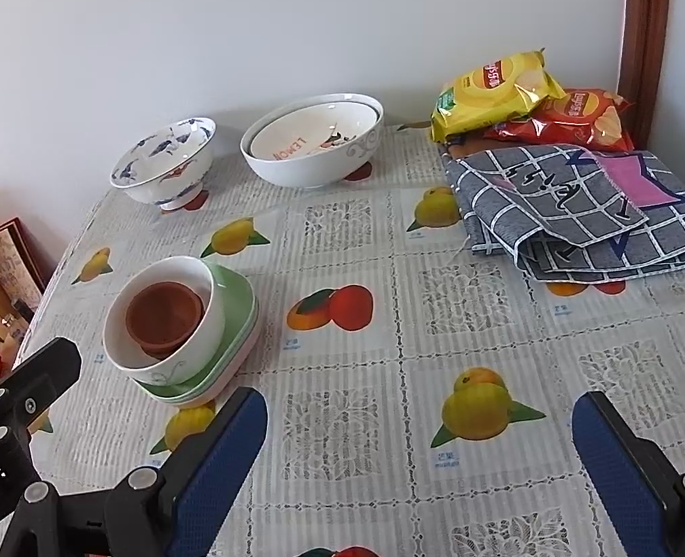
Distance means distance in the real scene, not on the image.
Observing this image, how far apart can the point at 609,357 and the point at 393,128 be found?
471 mm

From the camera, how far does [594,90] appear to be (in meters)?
0.449

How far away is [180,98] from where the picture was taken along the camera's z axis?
0.620 m

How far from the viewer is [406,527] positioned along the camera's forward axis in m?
0.248

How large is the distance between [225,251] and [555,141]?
1.427 feet

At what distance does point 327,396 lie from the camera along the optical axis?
13.23 inches

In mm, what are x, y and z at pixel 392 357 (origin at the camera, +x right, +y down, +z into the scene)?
(41, 66, 346)

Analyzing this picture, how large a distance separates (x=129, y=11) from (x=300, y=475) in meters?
0.687

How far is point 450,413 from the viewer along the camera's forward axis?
11.80 inches

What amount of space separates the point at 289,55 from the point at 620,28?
546mm

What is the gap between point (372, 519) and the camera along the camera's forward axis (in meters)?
0.257

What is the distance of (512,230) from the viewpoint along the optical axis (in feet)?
1.071

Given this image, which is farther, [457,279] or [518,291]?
[457,279]

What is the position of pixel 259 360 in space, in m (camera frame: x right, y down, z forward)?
(-0.077, 0.074, 0.375)

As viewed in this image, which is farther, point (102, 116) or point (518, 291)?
point (102, 116)

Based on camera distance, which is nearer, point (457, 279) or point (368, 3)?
point (457, 279)

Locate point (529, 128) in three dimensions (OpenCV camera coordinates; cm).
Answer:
(23.7, -19.8, 48.3)

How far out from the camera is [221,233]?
50.6cm

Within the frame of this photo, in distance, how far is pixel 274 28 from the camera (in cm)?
54.7

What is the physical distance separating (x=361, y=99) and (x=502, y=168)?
0.250m

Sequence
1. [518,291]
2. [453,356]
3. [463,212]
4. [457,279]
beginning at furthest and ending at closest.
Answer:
[463,212] > [457,279] > [518,291] > [453,356]

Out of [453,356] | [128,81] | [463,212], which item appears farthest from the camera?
[128,81]

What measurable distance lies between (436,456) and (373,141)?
1.224 feet
